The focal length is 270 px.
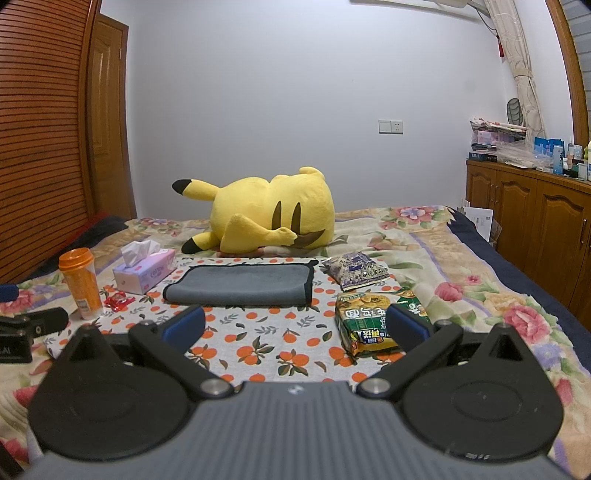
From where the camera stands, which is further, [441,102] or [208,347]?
[441,102]

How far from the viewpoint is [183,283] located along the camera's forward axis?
564 mm

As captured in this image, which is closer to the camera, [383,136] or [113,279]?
[113,279]

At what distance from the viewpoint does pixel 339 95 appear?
161.8cm

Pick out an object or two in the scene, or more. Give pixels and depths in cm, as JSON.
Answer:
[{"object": "red wrapper", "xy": [117, 298], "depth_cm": 49.1}]

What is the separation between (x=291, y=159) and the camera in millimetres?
1785

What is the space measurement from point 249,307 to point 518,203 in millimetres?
1458

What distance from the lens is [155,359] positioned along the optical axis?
6.4 centimetres

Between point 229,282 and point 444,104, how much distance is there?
6.111ft

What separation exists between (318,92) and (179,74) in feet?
3.440

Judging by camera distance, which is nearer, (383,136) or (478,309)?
(478,309)

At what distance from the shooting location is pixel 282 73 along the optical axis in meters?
1.596

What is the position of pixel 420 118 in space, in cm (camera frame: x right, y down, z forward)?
(85.1, -84.6, 160.6)

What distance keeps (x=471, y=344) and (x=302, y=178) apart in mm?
763

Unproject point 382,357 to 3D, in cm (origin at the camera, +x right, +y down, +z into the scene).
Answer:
(12.1, 16.3, 34.9)

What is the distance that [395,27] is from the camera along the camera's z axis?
140.1 cm

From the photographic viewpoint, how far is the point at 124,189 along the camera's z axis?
1.792 m

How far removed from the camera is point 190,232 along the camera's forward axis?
1046mm
